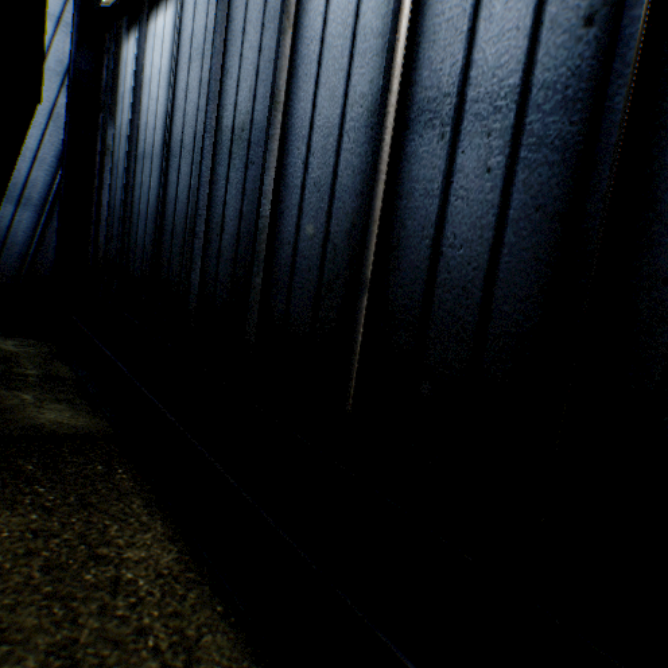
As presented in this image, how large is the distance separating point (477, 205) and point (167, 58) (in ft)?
18.9

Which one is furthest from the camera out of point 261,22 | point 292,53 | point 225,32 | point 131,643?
point 225,32

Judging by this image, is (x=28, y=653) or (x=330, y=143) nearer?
(x=28, y=653)

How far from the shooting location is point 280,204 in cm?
387

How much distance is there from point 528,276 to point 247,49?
3902 millimetres

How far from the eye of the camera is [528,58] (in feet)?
6.85

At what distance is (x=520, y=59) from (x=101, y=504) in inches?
177

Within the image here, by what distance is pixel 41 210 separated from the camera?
856cm

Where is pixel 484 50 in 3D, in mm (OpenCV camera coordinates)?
(861, -1626, 2276)

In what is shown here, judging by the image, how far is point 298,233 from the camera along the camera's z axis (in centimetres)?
368

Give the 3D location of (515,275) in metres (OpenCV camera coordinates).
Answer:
(0.97, -0.32, 2.21)

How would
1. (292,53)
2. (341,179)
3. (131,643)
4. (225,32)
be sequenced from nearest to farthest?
1. (131,643)
2. (341,179)
3. (292,53)
4. (225,32)

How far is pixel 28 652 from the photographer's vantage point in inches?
97.8

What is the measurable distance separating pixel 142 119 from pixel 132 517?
5932mm

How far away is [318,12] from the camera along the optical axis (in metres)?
3.39

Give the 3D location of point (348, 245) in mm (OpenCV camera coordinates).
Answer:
(116, -683, 3201)

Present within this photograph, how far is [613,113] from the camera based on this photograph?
67.9 inches

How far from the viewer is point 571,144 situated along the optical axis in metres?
1.96

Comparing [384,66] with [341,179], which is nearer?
[384,66]

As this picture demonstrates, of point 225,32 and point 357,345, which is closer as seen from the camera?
point 357,345

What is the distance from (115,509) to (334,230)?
9.80 feet

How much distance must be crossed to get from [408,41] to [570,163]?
1.49 meters

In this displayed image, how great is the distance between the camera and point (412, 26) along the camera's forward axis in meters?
2.65
